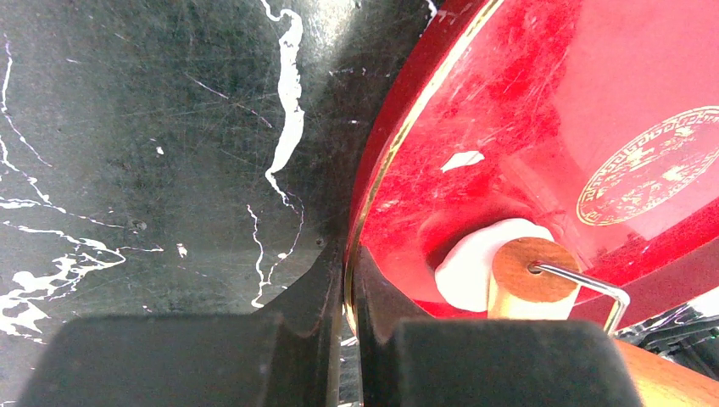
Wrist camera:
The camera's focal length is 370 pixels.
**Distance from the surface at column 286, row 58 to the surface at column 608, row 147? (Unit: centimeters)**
I'd say 13 cm.

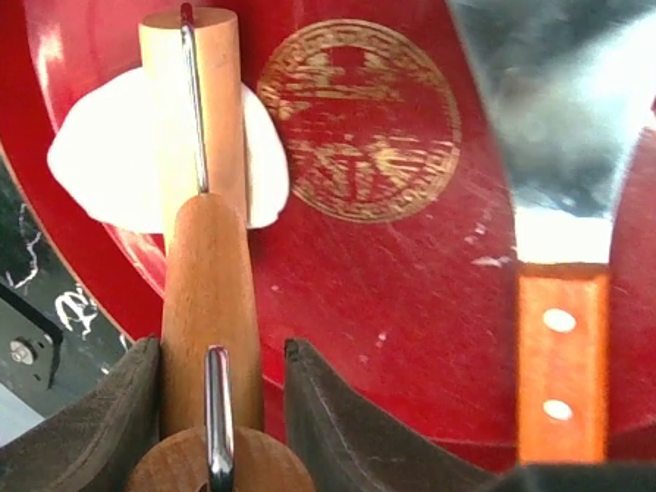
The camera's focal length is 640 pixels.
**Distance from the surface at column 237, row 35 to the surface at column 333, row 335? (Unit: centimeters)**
I'd say 13 cm.

